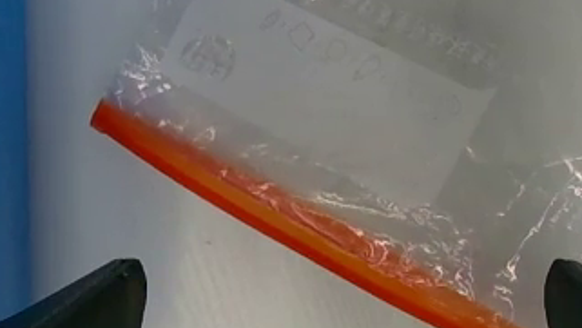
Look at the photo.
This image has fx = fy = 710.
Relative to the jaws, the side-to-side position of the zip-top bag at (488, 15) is 0.062 m to the right.
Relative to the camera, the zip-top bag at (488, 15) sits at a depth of 0.306 m.
